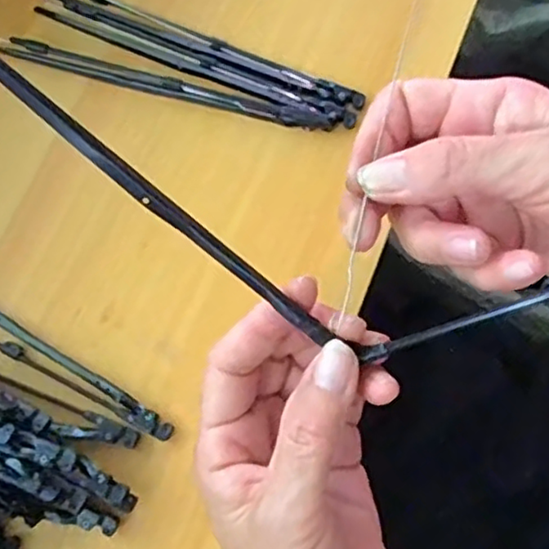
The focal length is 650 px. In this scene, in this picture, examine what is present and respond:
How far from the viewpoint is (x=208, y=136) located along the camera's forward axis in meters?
0.337

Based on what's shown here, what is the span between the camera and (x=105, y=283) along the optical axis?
0.317 meters

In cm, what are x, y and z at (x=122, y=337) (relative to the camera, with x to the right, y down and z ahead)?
(-7.3, 3.0, 31.0)

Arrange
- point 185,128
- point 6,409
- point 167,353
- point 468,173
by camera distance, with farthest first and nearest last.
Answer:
point 185,128 → point 167,353 → point 6,409 → point 468,173

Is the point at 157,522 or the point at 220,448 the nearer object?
the point at 220,448

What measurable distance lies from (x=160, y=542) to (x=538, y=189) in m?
0.218

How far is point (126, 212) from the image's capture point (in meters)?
0.326

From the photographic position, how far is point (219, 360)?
0.770 ft

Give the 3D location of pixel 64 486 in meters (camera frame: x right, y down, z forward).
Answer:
(-0.087, 0.088, 0.271)

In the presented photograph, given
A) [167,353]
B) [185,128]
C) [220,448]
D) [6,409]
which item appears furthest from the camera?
[185,128]

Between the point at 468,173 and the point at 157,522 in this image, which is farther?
the point at 157,522

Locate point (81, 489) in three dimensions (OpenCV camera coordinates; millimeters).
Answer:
(-80, 90, 271)

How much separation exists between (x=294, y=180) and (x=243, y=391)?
0.130 metres

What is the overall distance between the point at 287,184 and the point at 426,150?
0.120 m

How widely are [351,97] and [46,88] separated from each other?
0.161 meters

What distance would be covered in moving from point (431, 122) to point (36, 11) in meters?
0.242

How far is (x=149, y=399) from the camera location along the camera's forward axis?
30.1cm

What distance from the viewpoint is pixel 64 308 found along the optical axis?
314mm

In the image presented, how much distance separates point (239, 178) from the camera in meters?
0.331

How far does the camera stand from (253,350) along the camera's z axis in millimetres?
231

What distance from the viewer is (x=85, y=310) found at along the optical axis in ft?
1.030

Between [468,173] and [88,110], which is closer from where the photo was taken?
[468,173]

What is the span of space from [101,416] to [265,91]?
0.599 ft
